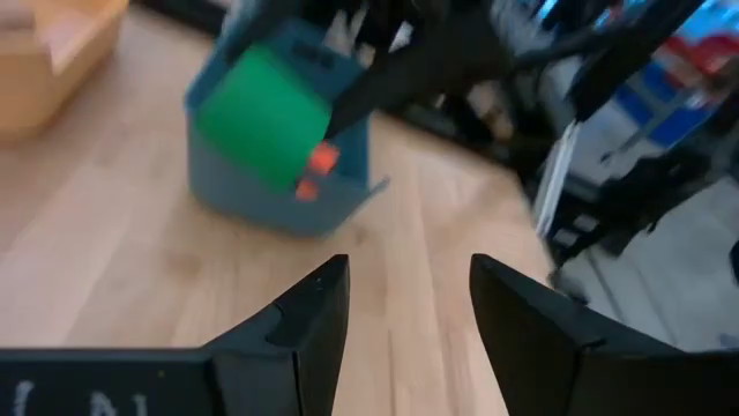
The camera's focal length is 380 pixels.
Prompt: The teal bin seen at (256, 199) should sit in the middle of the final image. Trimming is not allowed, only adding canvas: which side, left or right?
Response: left

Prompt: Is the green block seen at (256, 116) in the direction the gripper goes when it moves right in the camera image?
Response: no

